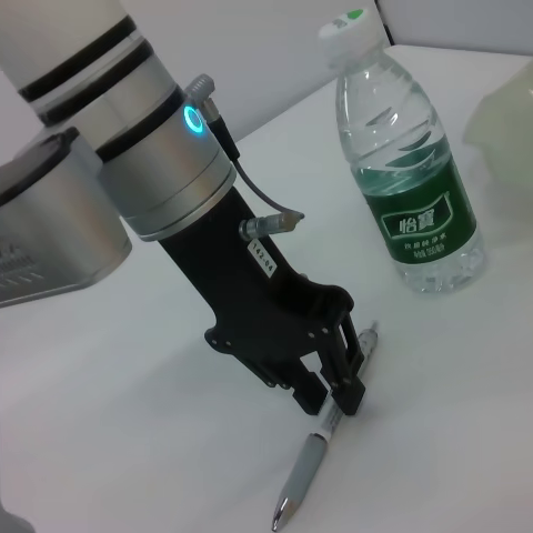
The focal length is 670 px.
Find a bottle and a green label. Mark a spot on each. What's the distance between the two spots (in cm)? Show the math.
Bottle: at (392, 136), depth ≈ 38.0 cm
Green label: at (426, 221), depth ≈ 40.1 cm
Offset across the image ≈ 5.2 cm
Depth offset = 40.1 − 38.0 = 2.1 cm
Total distance = √(offset across the image² + depth offset²) = √(5.2² + 2.1²) = 5.6 cm
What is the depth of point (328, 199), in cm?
61.7
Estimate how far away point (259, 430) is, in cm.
40.9
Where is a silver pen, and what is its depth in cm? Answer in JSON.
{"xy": [313, 452], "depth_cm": 36.4}
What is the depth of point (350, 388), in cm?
36.5
